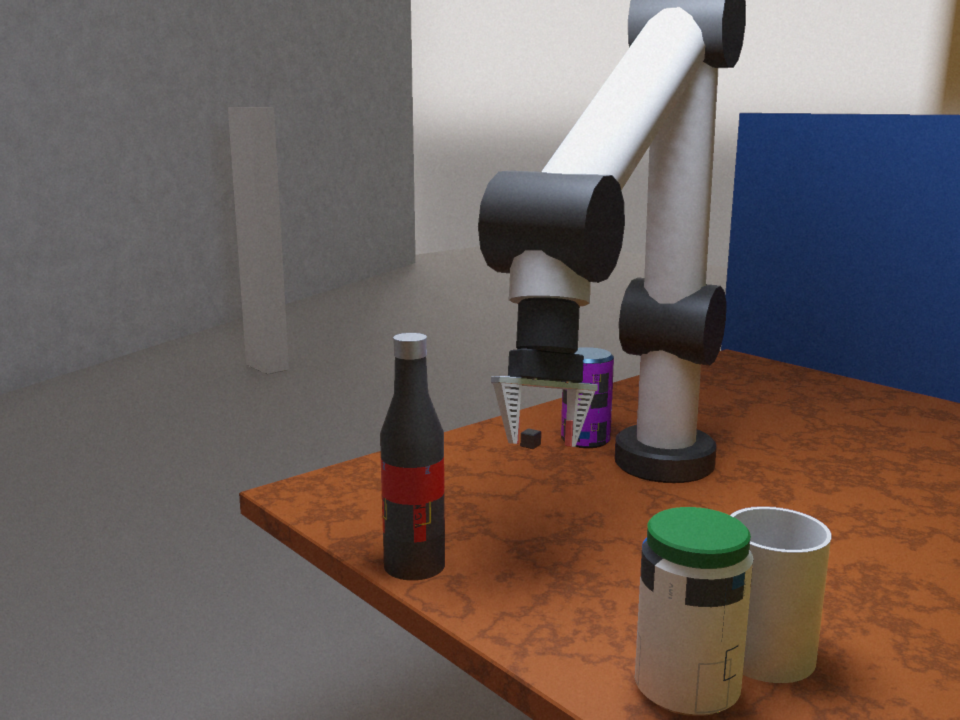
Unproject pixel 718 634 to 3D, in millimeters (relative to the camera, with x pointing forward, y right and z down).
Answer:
(646, 170, 196)

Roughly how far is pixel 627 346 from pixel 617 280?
14.852ft

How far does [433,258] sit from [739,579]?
575.7 centimetres

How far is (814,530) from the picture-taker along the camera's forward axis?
730 millimetres

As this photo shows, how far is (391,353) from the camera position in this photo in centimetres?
391.4

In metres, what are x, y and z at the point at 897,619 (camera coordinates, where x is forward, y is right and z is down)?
(0.797, 0.367, 0.228)

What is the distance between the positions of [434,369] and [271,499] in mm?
2648

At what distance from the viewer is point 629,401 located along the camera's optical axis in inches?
54.28

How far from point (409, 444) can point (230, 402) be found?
258.7 cm

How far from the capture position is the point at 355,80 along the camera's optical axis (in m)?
5.225

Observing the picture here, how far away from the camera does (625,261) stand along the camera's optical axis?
20.363 feet

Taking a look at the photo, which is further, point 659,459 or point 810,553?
point 659,459

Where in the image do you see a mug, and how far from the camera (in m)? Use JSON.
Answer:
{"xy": [784, 593], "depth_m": 0.688}

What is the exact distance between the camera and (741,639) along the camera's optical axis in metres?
0.662

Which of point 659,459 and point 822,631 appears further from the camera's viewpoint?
point 659,459

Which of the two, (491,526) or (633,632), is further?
(491,526)

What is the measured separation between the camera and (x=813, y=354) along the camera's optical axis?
1.543m

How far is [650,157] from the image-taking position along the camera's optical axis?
1.024 m

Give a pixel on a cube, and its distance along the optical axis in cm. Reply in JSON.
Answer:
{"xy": [530, 438], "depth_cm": 118.4}
